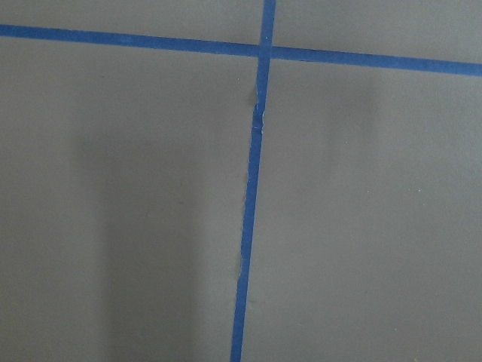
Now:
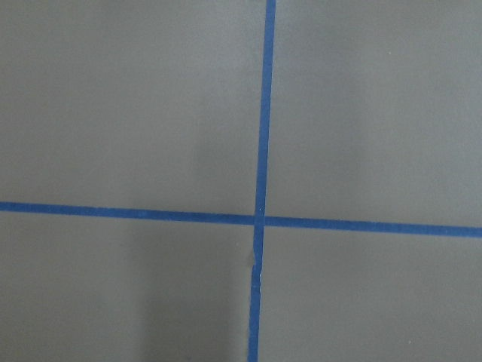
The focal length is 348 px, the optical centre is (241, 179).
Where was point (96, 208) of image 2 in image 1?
[70, 31]
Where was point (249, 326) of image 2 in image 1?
[249, 170]
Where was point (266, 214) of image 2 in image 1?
[273, 44]
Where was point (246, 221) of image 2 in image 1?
[249, 51]
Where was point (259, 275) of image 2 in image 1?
[262, 115]
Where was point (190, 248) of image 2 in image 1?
[184, 82]
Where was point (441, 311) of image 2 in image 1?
[459, 158]
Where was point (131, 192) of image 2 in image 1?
[111, 12]
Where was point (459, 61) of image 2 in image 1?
out of view
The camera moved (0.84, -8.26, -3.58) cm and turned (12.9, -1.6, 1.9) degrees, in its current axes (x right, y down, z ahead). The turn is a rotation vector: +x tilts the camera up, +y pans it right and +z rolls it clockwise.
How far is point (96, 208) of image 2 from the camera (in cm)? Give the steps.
Match in image 1: (70, 31)
Lens distortion: small
With the camera's turn undone = (70, 31) rotated by (-12.9, 1.6, -1.9) degrees = (89, 123)
Shift in y = 123 − 208 = -85 px
Pixels from centre = 123 − 179 = -56 px
Depth = (focal length × move down − pixels from centre × move ahead) / shift = (348 × (-8.26) − (-56) × (-3.58)) / (-85) = (-2874.48 − 200.48) / (-85) = -3074.96 / (-85) = 36.2 cm
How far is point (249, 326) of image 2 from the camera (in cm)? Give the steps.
Match in image 1: (249, 170)
Lens distortion: small
With the camera's turn undone = (249, 170) rotated by (-12.9, 1.6, -1.9) degrees = (260, 249)
Shift in y = 249 − 326 = -77 px
Pixels from centre = 249 − 179 = 70 px
Depth = (focal length × move down − pixels from centre × move ahead) / shift = (348 × (-8.26) − 70 × (-3.58)) / (-77) = (-2874.48 − (-250.6)) / (-77) = -2623.88 / (-77) = 34.1 cm
